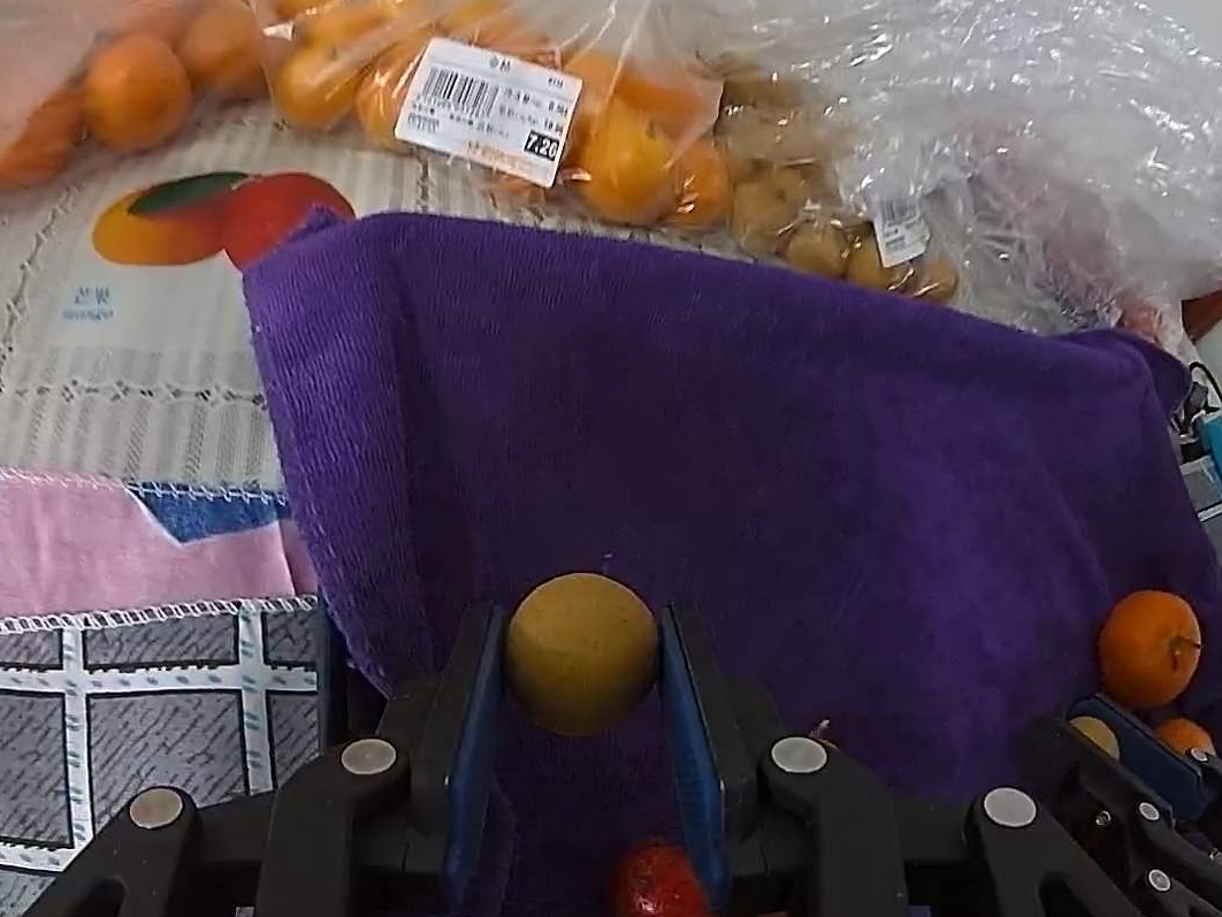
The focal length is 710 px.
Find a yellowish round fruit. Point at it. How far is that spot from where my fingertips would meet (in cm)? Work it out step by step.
Where the fingertips would meet: pixel (577, 627), depth ≈ 13.1 cm
Yellowish round fruit: pixel (581, 648), depth ≈ 10.6 cm
Forward = object depth − fingertip depth = 10.6 − 13.1 = -2.5 cm
Right of the fingertips ≈ 0.1 cm
Down from the fingertips ≈ -0.3 cm
Total distance = √(forward² + right² + down²) = √((-2.5)² + 0.1² + (-0.3)²) = 2.5 cm
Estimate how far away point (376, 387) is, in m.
0.13
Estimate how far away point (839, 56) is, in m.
0.22
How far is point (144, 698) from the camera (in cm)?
11.6
